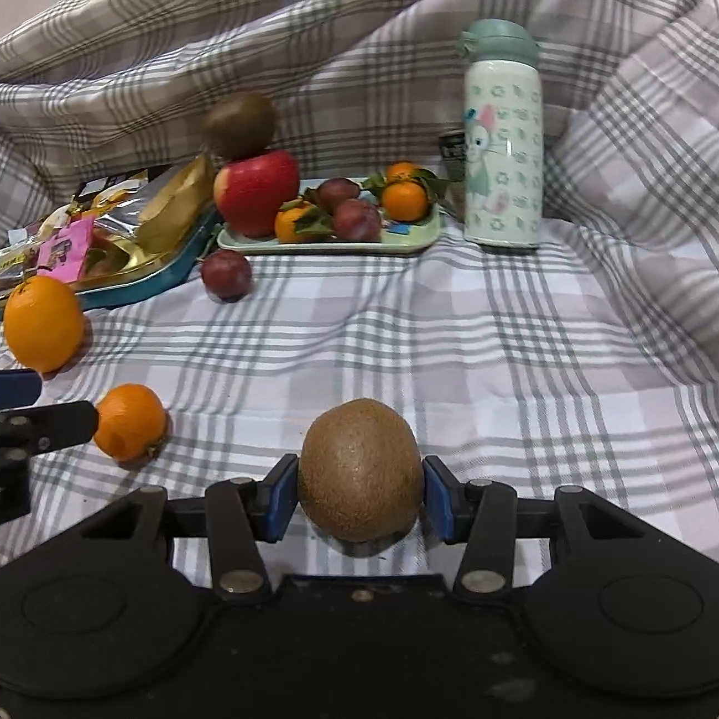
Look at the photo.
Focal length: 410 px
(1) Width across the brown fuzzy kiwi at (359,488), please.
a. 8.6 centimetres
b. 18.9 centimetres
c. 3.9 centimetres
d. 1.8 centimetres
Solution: c
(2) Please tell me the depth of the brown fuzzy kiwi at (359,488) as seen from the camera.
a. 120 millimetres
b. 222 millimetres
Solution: a
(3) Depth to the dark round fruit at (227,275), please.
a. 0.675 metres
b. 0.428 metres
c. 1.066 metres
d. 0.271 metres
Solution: d
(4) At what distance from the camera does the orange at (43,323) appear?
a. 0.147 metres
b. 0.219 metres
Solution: b
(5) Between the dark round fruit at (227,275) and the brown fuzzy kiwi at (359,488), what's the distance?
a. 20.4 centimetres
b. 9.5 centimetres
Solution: a
